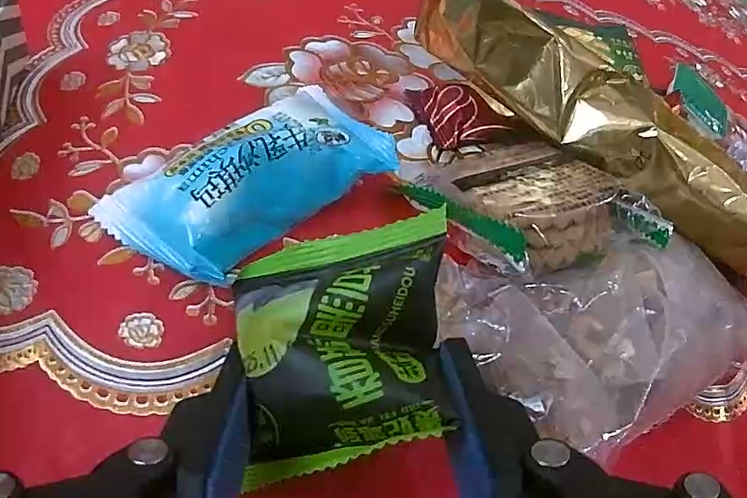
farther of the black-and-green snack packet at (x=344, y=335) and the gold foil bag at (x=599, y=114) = The gold foil bag
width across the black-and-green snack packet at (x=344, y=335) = 4.2 cm
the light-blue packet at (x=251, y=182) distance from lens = 14.0 cm
